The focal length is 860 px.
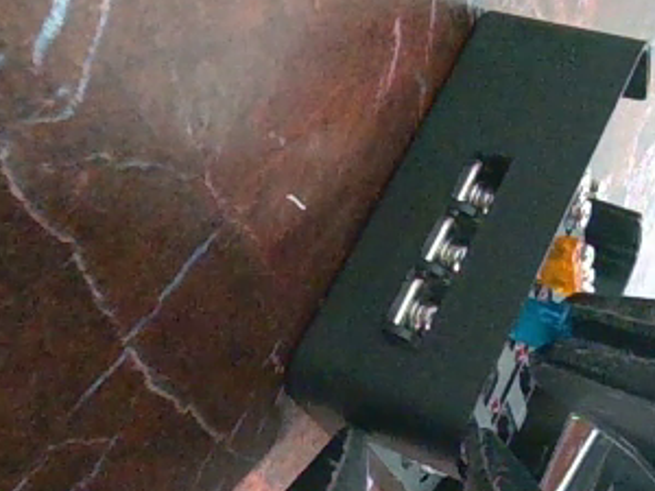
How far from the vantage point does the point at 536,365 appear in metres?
0.155

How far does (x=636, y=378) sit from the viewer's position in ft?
0.458

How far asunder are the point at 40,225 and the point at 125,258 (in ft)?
0.045

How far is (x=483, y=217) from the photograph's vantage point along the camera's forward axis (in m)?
0.144

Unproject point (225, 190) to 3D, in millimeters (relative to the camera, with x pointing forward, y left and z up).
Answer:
(115, 13, 7)

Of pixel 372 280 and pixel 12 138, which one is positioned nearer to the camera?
pixel 12 138

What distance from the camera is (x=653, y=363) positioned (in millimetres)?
140

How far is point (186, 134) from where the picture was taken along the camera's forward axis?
0.105 metres

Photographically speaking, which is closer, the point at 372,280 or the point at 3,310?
the point at 3,310

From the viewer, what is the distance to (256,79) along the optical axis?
11.4cm

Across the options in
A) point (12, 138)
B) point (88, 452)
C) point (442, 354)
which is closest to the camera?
point (12, 138)

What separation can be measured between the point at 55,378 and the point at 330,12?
0.062 metres

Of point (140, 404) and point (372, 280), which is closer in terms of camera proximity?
point (140, 404)

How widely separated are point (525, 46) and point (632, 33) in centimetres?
13.6

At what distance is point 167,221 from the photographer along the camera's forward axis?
0.106 metres

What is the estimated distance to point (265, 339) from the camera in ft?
0.438

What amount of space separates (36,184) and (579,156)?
9.2cm

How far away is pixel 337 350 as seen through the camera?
0.139 metres

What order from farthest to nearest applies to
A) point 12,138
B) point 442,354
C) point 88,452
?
point 442,354
point 88,452
point 12,138

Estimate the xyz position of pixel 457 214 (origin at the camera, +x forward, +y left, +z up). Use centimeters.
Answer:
(14.6, -2.2, 0.5)

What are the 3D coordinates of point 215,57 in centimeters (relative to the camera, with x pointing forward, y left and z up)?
(10.5, 1.3, 2.2)

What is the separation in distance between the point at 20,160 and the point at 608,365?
0.332 ft
